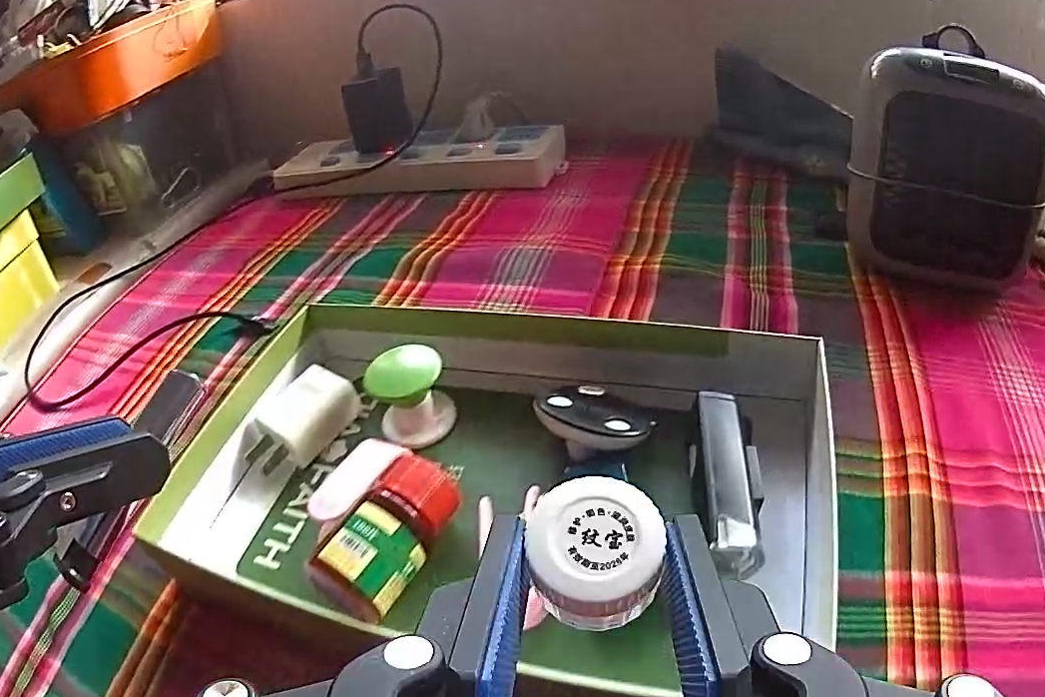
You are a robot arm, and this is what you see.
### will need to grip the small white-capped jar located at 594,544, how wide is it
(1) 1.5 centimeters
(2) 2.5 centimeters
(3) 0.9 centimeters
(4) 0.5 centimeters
(2) 2.5 centimeters

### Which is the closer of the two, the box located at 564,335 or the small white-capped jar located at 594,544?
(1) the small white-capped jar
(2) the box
(1) the small white-capped jar

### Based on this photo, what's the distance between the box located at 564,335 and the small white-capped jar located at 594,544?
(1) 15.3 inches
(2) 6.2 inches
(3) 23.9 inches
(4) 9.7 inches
(2) 6.2 inches

